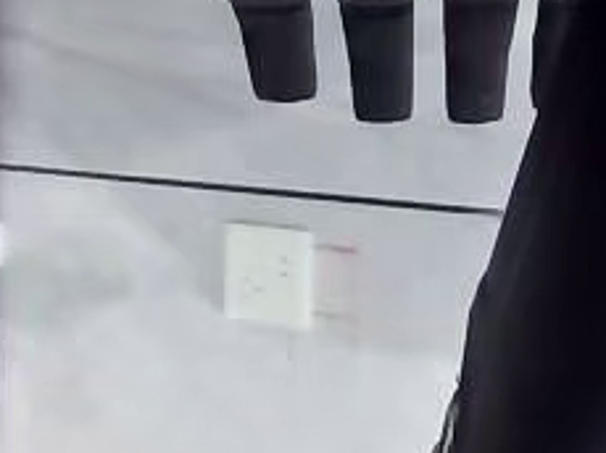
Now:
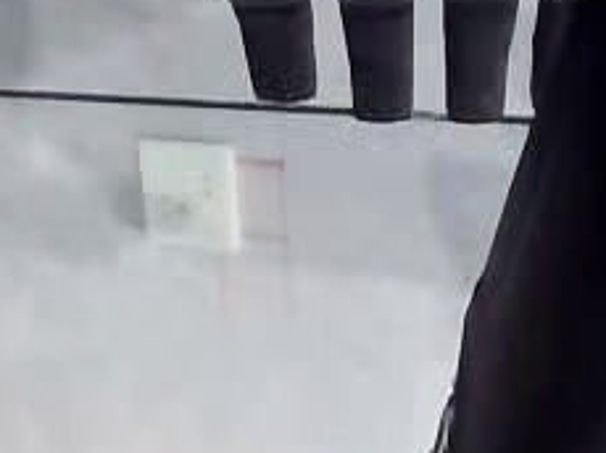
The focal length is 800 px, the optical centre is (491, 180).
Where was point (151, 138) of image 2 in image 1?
[237, 222]
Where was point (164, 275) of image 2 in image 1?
[236, 349]
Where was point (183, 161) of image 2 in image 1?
[264, 244]
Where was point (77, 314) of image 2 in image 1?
[150, 383]
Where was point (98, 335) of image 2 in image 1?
[168, 404]
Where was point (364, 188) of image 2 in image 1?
[431, 276]
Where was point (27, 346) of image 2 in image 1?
[99, 411]
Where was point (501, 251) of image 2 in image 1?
on the gripper
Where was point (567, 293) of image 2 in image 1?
on the gripper
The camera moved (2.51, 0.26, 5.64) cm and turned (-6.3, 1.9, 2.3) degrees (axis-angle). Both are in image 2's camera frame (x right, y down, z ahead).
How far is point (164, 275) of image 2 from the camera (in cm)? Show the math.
In image 1: (236, 349)
Lens distortion: small
With the camera's turn undone = (236, 349) rotated by (6.3, -1.9, -2.3) degrees = (216, 271)
Disparity in x = 216 − 164 = 52 px
Pixels from centre = 216 − 491 = -275 px
Depth = (focal length × move right − pixels from centre × move ahead) ÷ disparity = (800 × 2.51 − (-275) × 5.64) ÷ 52 = (2008 − (-1551)) ÷ 52 = 3559 ÷ 52 = 68.4 cm
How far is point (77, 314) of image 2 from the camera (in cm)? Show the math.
In image 1: (150, 383)
Lens distortion: small
With the camera's turn undone = (150, 383) rotated by (6.3, -1.9, -2.3) degrees = (133, 308)
Disparity in x = 133 − 77 = 56 px
Pixels from centre = 133 − 491 = -358 px
Depth = (focal length × move right − pixels from centre × move ahead) ÷ disparity = (800 × 2.51 − (-358) × 5.64) ÷ 56 = (2008 − (-2019.12)) ÷ 56 = 4027.12 ÷ 56 = 71.9 cm
